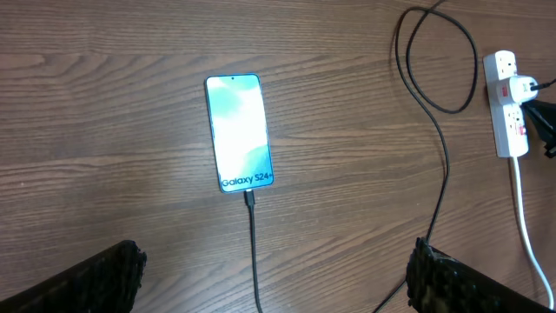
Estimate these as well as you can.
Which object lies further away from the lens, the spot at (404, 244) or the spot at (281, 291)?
the spot at (404, 244)
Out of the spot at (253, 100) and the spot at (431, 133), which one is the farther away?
the spot at (431, 133)
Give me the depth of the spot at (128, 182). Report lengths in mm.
346 mm
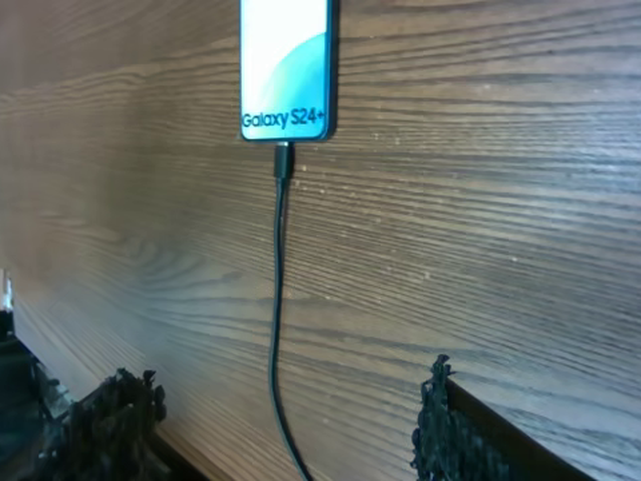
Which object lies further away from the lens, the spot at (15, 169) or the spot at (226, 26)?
the spot at (15, 169)
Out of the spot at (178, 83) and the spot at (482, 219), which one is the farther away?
the spot at (178, 83)
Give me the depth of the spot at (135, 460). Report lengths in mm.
82 mm
